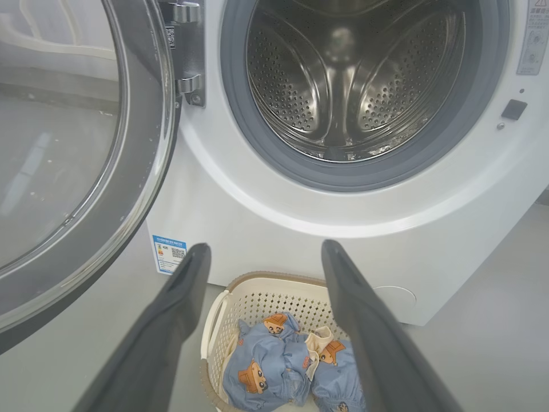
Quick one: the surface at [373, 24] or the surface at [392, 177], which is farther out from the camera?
the surface at [373, 24]
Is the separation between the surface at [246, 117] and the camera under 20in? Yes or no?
yes
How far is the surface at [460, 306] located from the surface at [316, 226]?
18.2in
